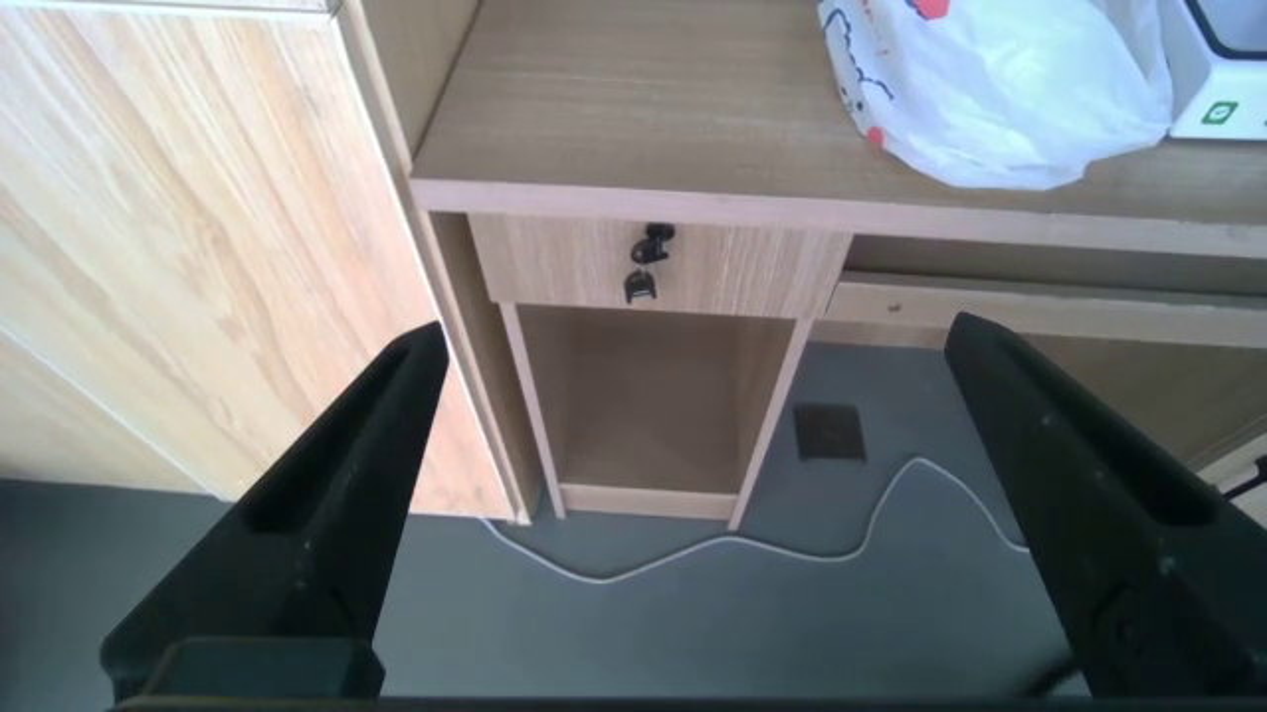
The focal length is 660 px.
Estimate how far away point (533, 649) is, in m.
0.904
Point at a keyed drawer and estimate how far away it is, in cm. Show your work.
Location: (733, 269)
Endpoints: (480, 258), (837, 276)
Size in pixels = √((837 - 480)² + (276 - 258)²) = 357 px
True size ≈ 27.4 cm
Depth = focal length × true size / size in pixels = 660 × 27.4 / 357 = 50.7 cm
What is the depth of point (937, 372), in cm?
119.7
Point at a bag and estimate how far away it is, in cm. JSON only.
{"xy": [1004, 89], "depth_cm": 36.5}
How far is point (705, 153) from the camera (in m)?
0.446
